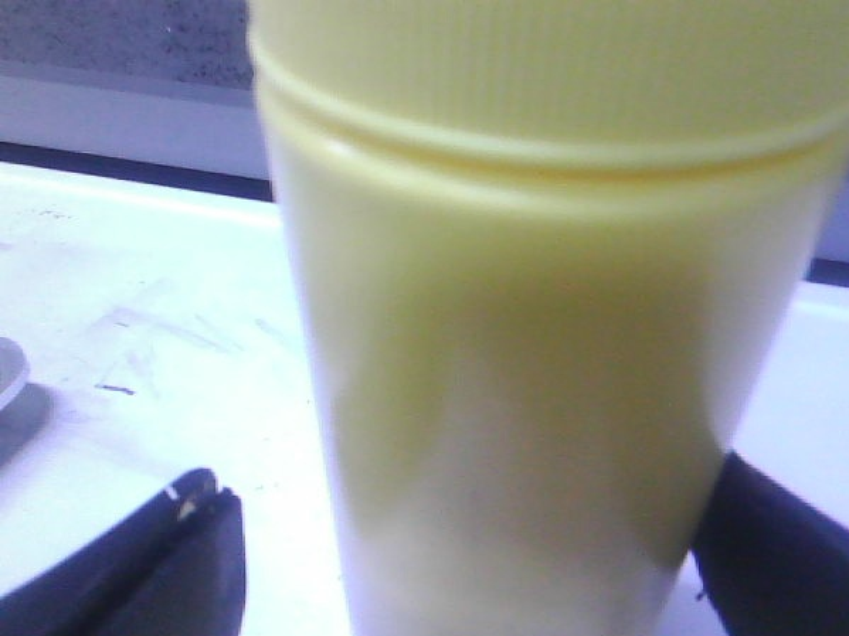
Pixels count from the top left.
Operator: How far left/right must the TCP travel to sit in line with the cup at (546,275)?
Robot: Looks like 7 mm to the right.
Operator: Say the depth of the cup at (546,275).
Robot: Looks like 70 mm.
Operator: For the hand to aim right at the cup at (546,275), up or down according to its camera?
Robot: Up from the camera's view.
